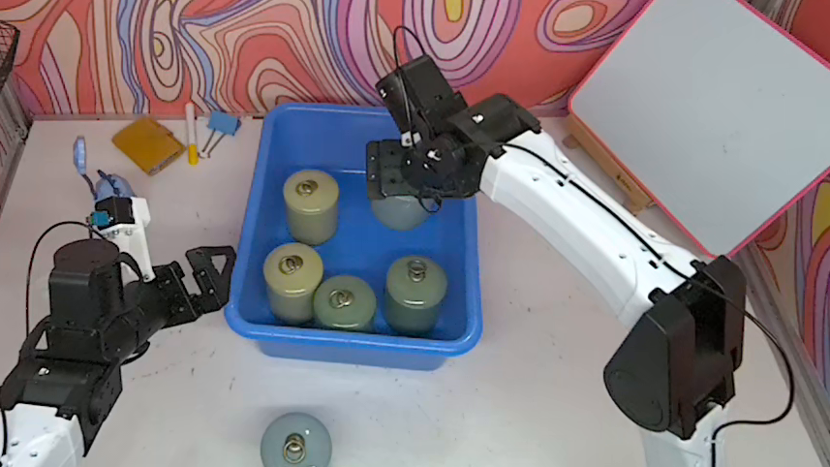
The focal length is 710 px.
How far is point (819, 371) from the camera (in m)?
0.974
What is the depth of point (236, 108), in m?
1.252
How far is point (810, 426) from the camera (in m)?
0.909
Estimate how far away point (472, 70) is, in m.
1.201
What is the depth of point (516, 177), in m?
0.595
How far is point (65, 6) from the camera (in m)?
1.094
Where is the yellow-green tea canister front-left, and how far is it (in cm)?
(292, 270), 91.8 cm
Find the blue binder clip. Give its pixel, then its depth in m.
(220, 124), 1.209 m
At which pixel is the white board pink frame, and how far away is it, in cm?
(730, 130), 97.5 cm
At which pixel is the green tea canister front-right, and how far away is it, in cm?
(416, 284), 91.4 cm
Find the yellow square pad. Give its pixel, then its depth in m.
(147, 142), 1.180 m
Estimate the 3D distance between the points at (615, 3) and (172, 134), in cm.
73.8
